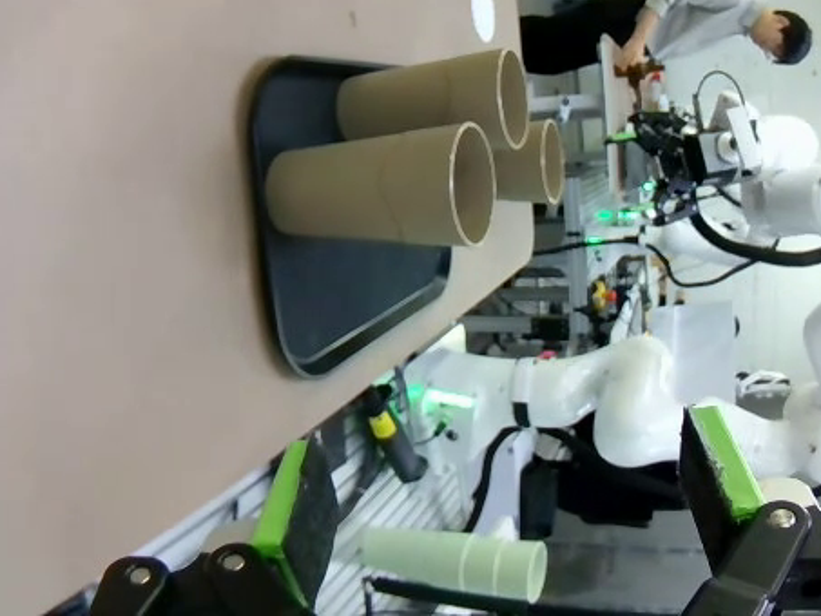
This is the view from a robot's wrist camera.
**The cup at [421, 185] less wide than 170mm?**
yes

